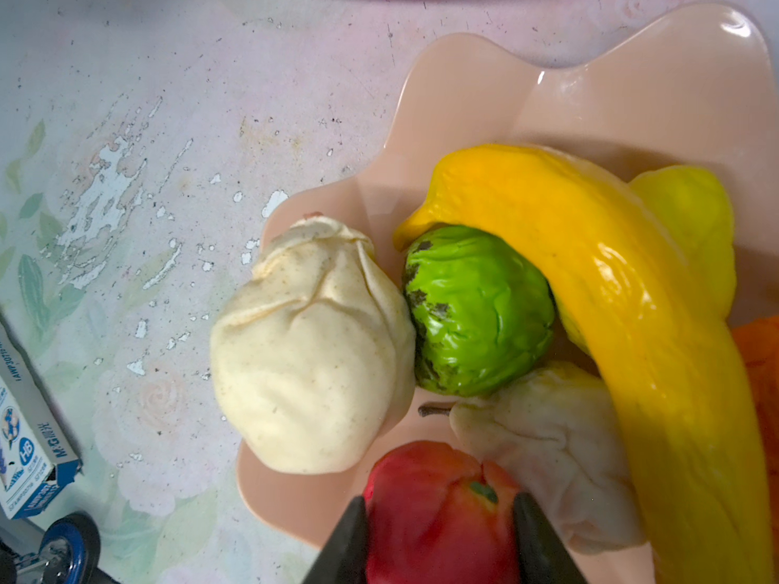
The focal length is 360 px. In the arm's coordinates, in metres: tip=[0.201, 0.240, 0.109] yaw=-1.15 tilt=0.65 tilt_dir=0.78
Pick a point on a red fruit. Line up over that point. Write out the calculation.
Red fruit: at (438, 554)
Where the gripper would land: (432, 512)
Offset right in the picture ≈ 0.006 m
Offset up in the picture ≈ -0.001 m
Picture right, in the arm's axes = (cos(yaw), sin(yaw)) = (cos(-1.15), sin(-1.15)) = (0.408, -0.913)
Picture up, in the arm's axes = (-sin(yaw), cos(yaw)) = (0.913, 0.408)
Move = offset right × picture right + offset up × picture up = 0.006 × (0.408, -0.913) + (-0.001) × (0.913, 0.408) = (0.002, -0.006) m
New position = tip + move = (0.201, 0.240) + (0.002, -0.006) = (0.203, 0.234) m
Distance to move = √(0.002² + (-0.006)²) = 0.006 m
Lined up before the move (within 0.02 m)? 0.006 < 0.02, so yes
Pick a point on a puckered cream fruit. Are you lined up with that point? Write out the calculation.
Puckered cream fruit: at (306, 351)
Where the gripper would land: (432, 512)
Offset right in the picture ≈ -0.036 m
Offset up in the picture ≈ 0.040 m
Picture right, in the arm's axes = (cos(yaw), sin(yaw)) = (cos(-1.15), sin(-1.15)) = (0.408, -0.913)
Picture up, in the arm's axes = (-sin(yaw), cos(yaw)) = (0.913, 0.408)
Move = offset right × picture right + offset up × picture up = -0.036 × (0.408, -0.913) + 0.040 × (0.913, 0.408) = (0.022, 0.049) m
New position = tip + move = (0.201, 0.240) + (0.022, 0.049) = (0.223, 0.289) m
Distance to move = √(0.022² + 0.049²) = 0.054 m
Lined up (within 0.02 m)? 0.054 ≥ 0.02, so no
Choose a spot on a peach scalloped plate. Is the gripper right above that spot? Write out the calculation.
Peach scalloped plate: at (635, 88)
Where the gripper would land: (432, 512)
Offset right in the picture ≈ 0.071 m
Offset up in the picture ≈ 0.136 m
Picture right, in the arm's axes = (cos(yaw), sin(yaw)) = (cos(-1.15), sin(-1.15)) = (0.408, -0.913)
Picture up, in the arm's axes = (-sin(yaw), cos(yaw)) = (0.913, 0.408)
Move = offset right × picture right + offset up × picture up = 0.071 × (0.408, -0.913) + 0.136 × (0.913, 0.408) = (0.153, -0.009) m
New position = tip + move = (0.201, 0.240) + (0.153, -0.009) = (0.354, 0.231) m
Distance to move = √(0.153² + (-0.009)²) = 0.153 m
Lined up (within 0.02 m)? 0.153 ≥ 0.02, so no
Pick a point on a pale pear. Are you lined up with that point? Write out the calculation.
Pale pear: at (554, 438)
Where the gripper would land: (432, 512)
Offset right in the picture ≈ 0.033 m
Offset up in the picture ≈ 0.013 m
Picture right, in the arm's axes = (cos(yaw), sin(yaw)) = (cos(-1.15), sin(-1.15)) = (0.408, -0.913)
Picture up, in the arm's axes = (-sin(yaw), cos(yaw)) = (0.913, 0.408)
Move = offset right × picture right + offset up × picture up = 0.033 × (0.408, -0.913) + 0.013 × (0.913, 0.408) = (0.025, -0.025) m
New position = tip + move = (0.201, 0.240) + (0.025, -0.025) = (0.226, 0.215) m
Distance to move = √(0.025² + (-0.025)²) = 0.035 m
Lined up (within 0.02 m)? 0.035 ≥ 0.02, so no
